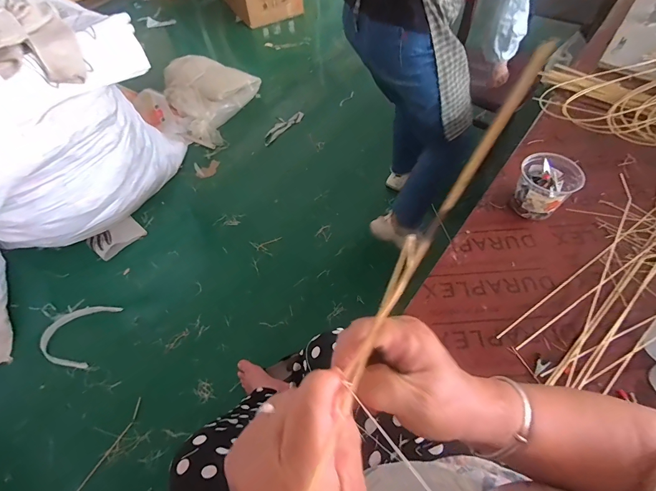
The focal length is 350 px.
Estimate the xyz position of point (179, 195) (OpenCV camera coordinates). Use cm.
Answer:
(-76.0, -25.7, 180.1)

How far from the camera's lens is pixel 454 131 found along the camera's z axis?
1172mm

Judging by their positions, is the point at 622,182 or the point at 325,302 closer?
the point at 622,182

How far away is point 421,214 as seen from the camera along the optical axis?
1573mm

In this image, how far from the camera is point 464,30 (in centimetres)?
160.6

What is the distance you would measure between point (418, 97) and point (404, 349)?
103.2 centimetres

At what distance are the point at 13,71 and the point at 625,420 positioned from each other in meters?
1.66

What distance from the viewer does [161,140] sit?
1777 millimetres

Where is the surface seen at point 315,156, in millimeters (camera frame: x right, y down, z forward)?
(-67, -492, 1937)

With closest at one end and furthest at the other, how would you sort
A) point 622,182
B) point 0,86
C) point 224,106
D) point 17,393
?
point 622,182, point 0,86, point 17,393, point 224,106

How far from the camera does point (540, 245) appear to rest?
0.75 m

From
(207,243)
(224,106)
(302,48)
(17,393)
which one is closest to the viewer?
(17,393)

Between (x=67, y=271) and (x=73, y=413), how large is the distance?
62.1cm

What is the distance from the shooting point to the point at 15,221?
1356 mm

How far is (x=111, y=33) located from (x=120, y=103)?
24.4 centimetres

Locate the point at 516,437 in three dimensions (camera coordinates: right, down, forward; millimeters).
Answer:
(125, 128, 234)

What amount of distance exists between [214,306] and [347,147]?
106.2 cm

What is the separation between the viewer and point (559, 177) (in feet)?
2.46

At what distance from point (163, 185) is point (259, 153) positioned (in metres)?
0.53

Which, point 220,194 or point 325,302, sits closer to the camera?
point 325,302

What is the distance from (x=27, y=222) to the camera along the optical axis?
138.1cm

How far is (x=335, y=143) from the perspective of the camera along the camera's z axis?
1.93 meters

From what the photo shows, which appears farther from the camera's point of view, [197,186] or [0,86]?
[197,186]
